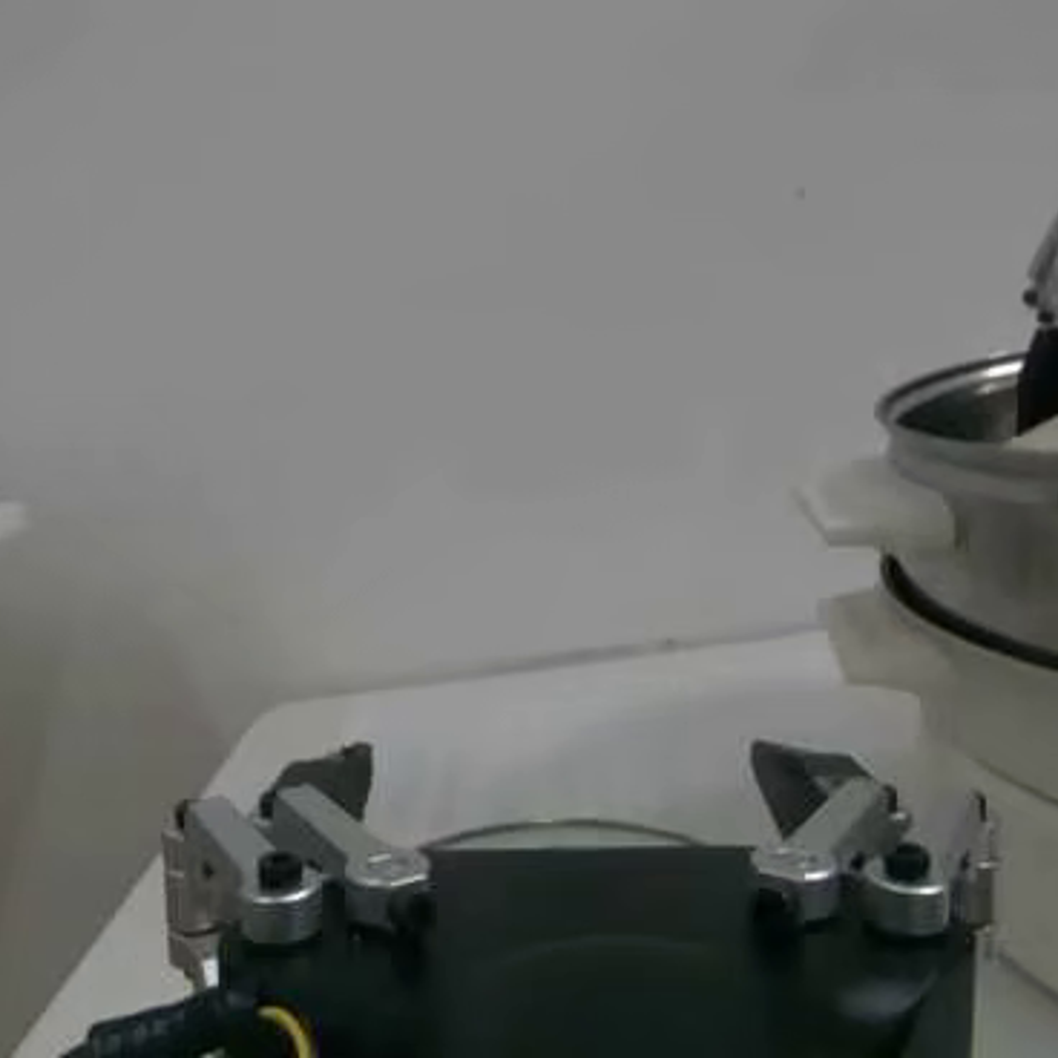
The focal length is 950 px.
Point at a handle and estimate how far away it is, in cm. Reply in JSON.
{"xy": [866, 507], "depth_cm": 35.1}
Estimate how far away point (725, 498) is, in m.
0.72
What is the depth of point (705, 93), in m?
0.64
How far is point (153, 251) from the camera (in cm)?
70.0
